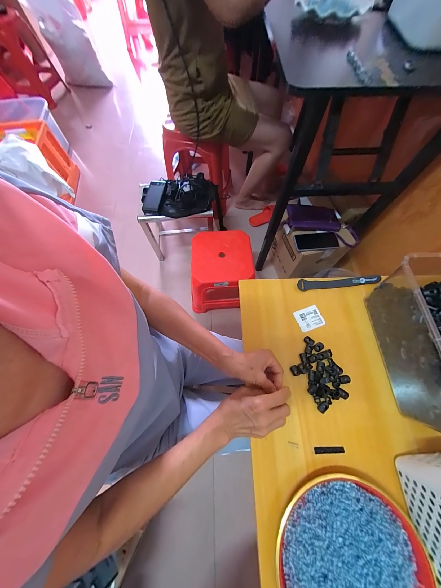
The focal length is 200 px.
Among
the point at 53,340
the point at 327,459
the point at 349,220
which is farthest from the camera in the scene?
the point at 349,220

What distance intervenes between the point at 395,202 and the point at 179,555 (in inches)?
55.80

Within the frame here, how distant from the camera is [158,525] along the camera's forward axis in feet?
2.260

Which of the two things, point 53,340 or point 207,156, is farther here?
point 207,156

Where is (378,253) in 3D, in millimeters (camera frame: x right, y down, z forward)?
(687, -174, 853)

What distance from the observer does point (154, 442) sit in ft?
1.187

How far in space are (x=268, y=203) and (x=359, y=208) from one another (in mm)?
534

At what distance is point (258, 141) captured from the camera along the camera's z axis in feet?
2.807

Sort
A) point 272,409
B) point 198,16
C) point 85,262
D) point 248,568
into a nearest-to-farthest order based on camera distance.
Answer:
point 85,262 → point 272,409 → point 198,16 → point 248,568

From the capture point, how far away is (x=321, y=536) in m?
0.299

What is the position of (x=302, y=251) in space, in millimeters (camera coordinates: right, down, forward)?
(324, -165, 775)

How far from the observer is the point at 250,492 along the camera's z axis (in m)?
0.701

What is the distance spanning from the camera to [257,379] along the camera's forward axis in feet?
1.086

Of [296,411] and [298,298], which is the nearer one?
[296,411]

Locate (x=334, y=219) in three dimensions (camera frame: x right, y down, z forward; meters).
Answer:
(0.476, -0.311, 0.822)

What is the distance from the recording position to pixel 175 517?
2.284 ft

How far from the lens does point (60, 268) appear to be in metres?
0.189

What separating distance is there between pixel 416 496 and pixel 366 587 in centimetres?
13.9

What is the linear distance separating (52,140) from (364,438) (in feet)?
6.087

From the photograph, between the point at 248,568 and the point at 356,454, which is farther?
the point at 248,568

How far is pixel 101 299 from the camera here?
222 millimetres

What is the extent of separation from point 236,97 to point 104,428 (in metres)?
1.131

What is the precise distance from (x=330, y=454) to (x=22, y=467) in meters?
0.431
